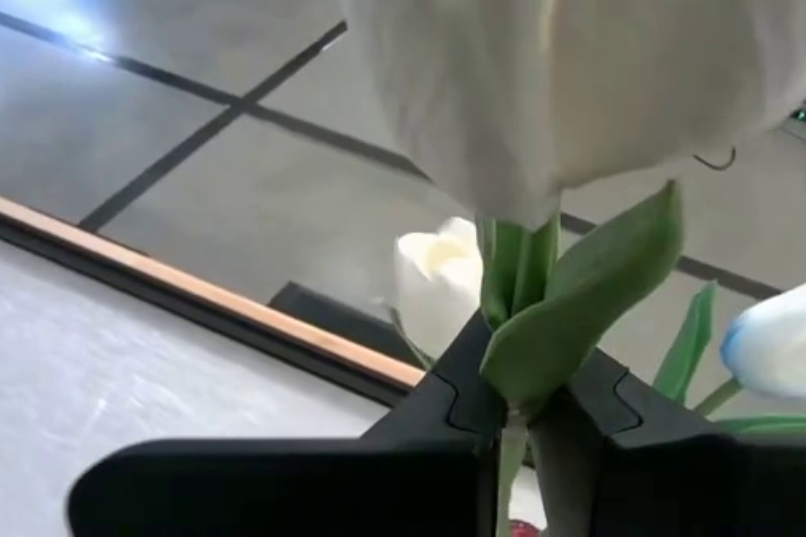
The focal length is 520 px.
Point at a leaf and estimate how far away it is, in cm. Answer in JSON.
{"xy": [614, 266], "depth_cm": 7.7}
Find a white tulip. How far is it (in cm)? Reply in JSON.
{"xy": [564, 74], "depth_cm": 7.0}
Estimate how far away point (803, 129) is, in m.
2.258
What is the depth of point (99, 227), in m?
1.600
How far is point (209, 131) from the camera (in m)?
1.921
